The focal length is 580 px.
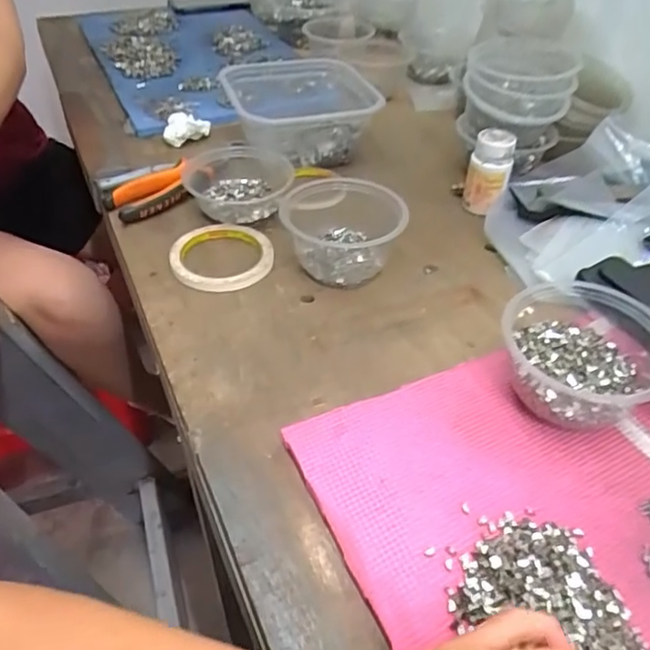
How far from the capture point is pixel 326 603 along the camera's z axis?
0.335m

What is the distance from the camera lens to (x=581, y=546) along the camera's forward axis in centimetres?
35.0

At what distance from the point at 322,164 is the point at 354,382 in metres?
0.332

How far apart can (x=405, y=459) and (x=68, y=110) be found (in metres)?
0.686

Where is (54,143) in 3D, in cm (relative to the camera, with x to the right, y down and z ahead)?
(-46.7, -31.3, 99.9)

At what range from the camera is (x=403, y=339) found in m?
0.498

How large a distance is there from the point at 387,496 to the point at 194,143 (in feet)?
1.768

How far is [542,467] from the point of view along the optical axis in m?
0.393

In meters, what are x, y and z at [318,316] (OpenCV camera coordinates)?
(-0.006, -0.008, 0.512)

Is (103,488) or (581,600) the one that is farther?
(103,488)

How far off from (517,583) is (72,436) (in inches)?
27.56

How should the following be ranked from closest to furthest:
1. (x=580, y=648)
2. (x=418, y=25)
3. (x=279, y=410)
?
1. (x=580, y=648)
2. (x=279, y=410)
3. (x=418, y=25)

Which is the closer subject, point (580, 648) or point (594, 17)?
point (580, 648)

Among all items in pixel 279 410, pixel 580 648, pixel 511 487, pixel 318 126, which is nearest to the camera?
pixel 580 648

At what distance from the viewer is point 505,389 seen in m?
0.441

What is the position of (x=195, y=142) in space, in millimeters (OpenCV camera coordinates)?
(-165, -232, 736)

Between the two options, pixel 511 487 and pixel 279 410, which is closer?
pixel 511 487

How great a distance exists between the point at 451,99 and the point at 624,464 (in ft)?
1.964

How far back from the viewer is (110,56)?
0.910 m

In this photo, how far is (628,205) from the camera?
601 millimetres

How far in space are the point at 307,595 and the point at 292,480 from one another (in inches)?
2.96

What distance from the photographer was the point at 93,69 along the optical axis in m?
0.904

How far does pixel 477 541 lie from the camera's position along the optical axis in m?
0.352
